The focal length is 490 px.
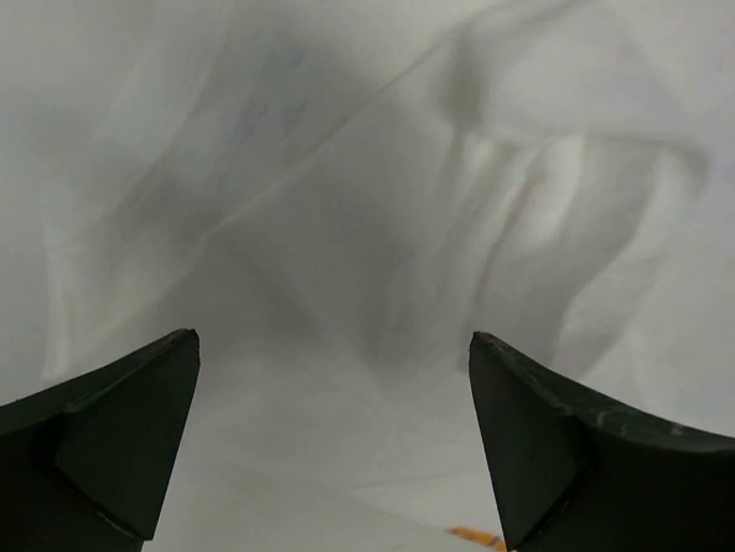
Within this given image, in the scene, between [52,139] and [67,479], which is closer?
[67,479]

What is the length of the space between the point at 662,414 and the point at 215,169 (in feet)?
0.760

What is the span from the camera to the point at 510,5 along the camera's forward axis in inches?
6.40

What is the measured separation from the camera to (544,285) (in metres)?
0.205

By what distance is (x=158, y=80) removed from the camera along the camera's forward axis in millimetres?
172

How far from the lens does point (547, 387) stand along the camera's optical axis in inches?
3.83

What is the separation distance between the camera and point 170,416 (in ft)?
0.409

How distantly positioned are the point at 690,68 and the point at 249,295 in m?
0.184

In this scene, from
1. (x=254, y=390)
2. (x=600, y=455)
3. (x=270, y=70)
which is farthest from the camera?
(x=254, y=390)

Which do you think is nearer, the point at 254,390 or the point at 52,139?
the point at 52,139

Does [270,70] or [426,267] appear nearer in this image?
[270,70]

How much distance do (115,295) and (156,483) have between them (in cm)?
11.9

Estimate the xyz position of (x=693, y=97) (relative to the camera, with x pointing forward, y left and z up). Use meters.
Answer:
(0.174, -0.114, 0.062)

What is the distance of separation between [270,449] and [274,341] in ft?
0.219

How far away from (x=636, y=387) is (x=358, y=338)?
0.131 m

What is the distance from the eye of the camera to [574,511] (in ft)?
0.259

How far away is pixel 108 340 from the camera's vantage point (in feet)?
0.722

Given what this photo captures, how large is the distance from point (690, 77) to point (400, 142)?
10.1 cm

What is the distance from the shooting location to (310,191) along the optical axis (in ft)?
0.619

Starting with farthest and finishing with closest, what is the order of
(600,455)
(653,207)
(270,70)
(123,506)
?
1. (653,207)
2. (270,70)
3. (123,506)
4. (600,455)

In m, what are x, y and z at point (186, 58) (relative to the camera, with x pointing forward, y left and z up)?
(0.169, 0.064, 0.076)

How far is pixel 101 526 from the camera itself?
0.295 ft

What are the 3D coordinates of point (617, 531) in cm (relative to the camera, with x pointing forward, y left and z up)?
(6.7, -3.5, -3.5)
